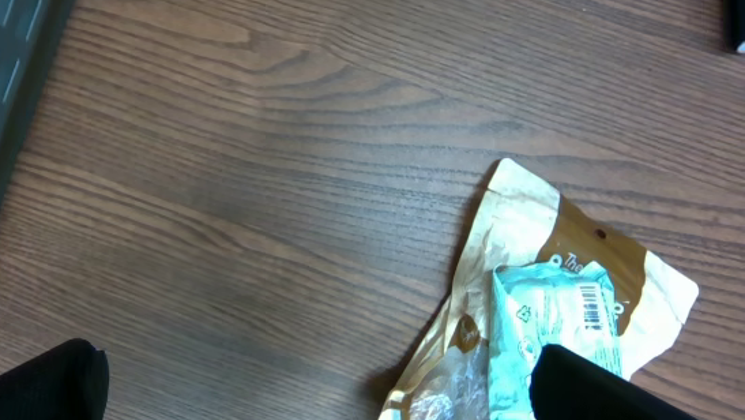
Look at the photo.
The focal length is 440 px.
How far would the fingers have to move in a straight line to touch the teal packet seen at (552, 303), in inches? About 7.6 inches.
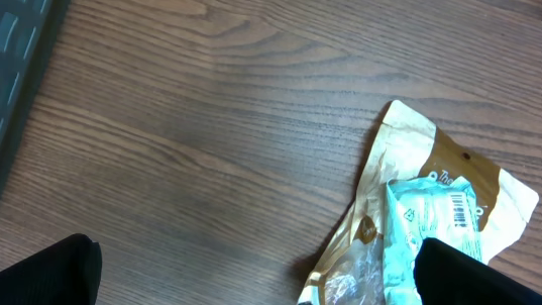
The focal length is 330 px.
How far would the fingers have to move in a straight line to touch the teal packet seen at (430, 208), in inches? About 7.7 inches.
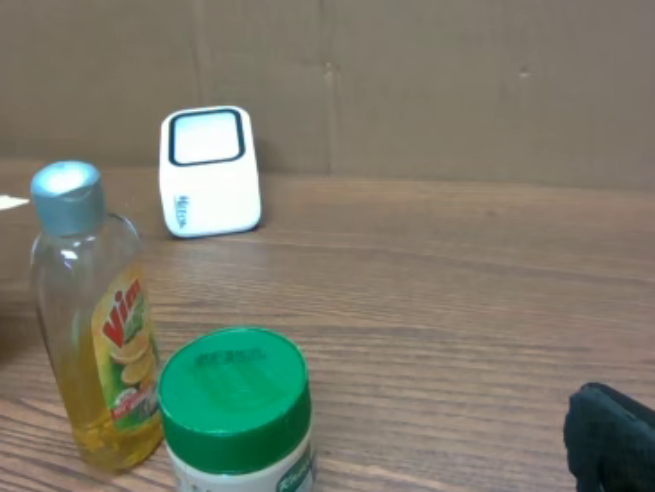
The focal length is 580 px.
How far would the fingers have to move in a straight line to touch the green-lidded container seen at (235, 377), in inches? About 6.4 inches.
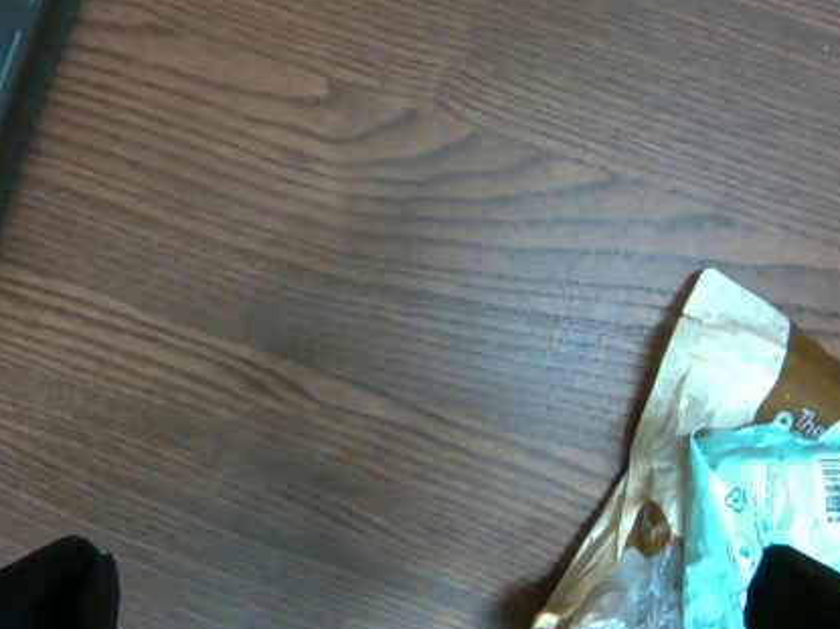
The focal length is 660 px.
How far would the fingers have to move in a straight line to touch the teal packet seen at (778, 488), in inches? About 7.6 inches.
